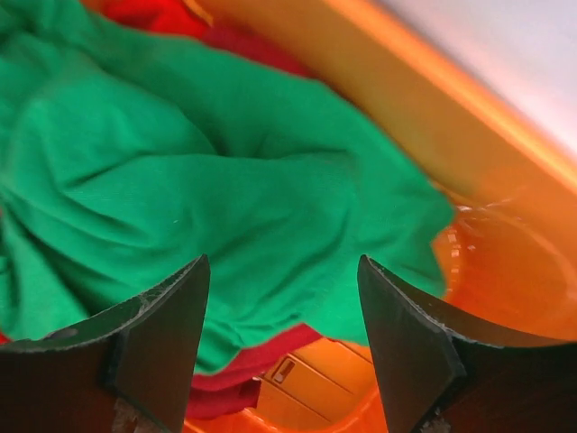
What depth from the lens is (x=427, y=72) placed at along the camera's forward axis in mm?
121

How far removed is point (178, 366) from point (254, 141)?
0.12m

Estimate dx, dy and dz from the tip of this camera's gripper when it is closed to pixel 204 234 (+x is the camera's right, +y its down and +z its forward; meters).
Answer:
(-0.037, -0.013, 0.015)

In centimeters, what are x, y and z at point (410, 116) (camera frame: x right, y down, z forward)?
(5.7, -4.6, 16.1)

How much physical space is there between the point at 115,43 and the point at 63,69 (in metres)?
0.04

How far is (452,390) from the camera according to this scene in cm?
6.5

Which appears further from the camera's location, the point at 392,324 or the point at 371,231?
the point at 371,231

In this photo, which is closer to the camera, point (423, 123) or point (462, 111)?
point (462, 111)

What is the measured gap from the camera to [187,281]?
118 millimetres

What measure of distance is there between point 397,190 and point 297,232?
67 mm

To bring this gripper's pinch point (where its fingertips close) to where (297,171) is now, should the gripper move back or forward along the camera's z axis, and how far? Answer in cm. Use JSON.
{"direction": "forward", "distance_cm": 2.9}

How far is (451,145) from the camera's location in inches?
6.32

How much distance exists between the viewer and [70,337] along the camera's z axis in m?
0.07

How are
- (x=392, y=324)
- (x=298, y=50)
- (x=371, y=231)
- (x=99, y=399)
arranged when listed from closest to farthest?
(x=99, y=399) < (x=392, y=324) < (x=298, y=50) < (x=371, y=231)

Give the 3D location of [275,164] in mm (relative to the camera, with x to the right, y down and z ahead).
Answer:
(-6, -26, 175)

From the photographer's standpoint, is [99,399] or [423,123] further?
[423,123]

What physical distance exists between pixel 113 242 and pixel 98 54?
0.343 feet

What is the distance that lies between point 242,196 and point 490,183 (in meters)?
0.12

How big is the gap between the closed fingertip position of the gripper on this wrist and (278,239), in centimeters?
3.0

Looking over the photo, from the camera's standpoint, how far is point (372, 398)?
0.30m

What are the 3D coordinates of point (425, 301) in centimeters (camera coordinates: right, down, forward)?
(3.8, 2.3, 9.6)

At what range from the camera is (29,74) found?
6.49 inches

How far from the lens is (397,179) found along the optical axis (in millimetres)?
203

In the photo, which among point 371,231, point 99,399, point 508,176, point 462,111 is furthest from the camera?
point 371,231

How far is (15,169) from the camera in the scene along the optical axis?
150 mm

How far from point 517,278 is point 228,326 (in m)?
0.18

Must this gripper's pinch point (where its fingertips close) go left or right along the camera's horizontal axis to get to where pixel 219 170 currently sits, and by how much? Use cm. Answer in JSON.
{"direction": "left", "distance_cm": 2.9}
